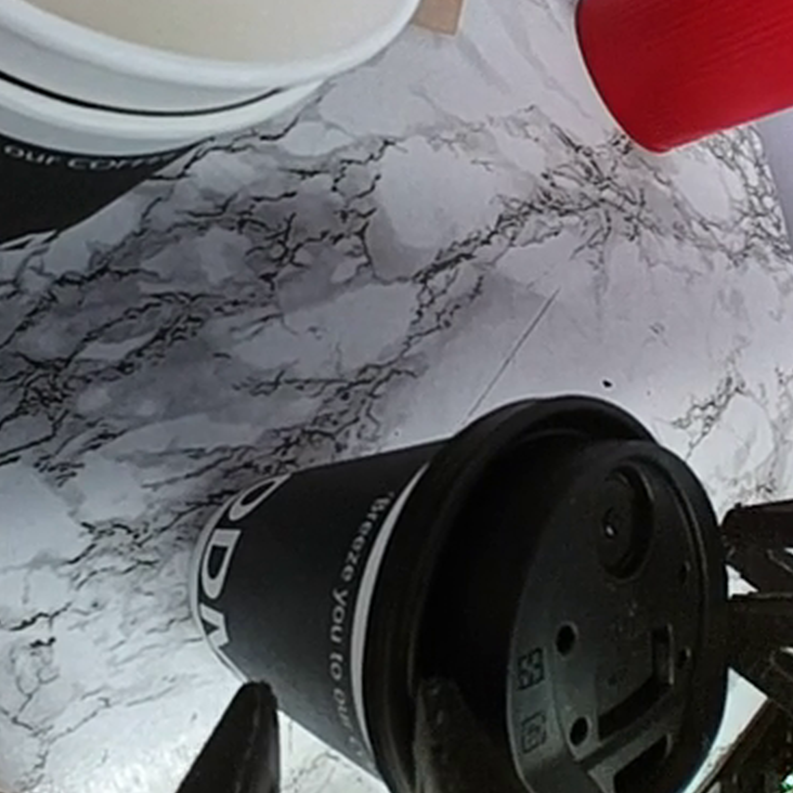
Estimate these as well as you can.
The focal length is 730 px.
> In the wrist view, how should the gripper be shifted to sit in line with the cup at x=739, y=24?
Right: 18.8 centimetres / up: 9.8 centimetres.
> Guess how far the cup at x=739, y=24 is from the lens.
29.2 centimetres.
